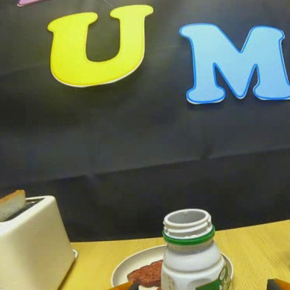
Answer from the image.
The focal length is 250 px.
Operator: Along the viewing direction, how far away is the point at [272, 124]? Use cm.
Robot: Roughly 64.4 centimetres.
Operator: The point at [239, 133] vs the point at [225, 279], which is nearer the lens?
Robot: Looks like the point at [225, 279].
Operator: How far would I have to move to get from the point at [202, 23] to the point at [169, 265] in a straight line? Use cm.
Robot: About 75.6 centimetres.
